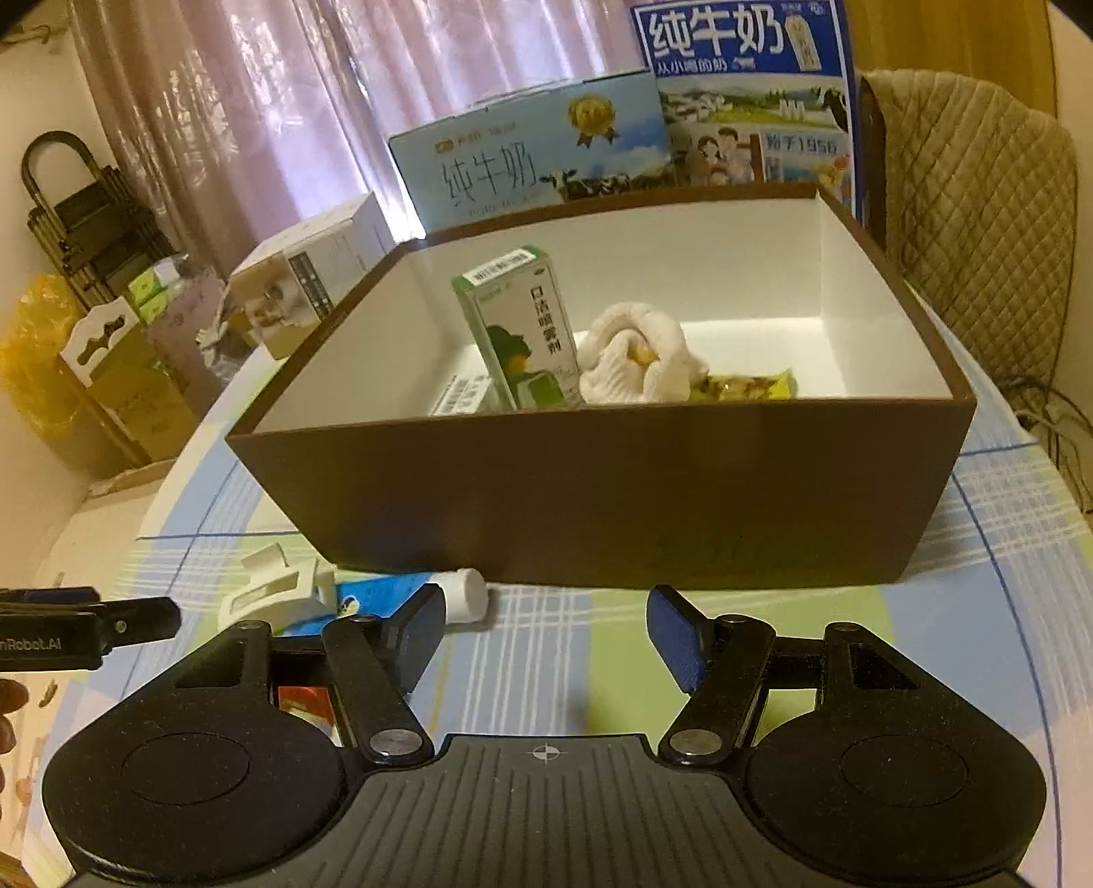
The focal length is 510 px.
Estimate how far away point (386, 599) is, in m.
0.271
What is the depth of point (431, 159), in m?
0.436
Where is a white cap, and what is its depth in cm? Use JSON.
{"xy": [464, 587], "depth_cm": 24.9}
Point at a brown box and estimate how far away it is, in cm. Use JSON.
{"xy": [821, 488], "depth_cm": 17.1}
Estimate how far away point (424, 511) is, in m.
0.239
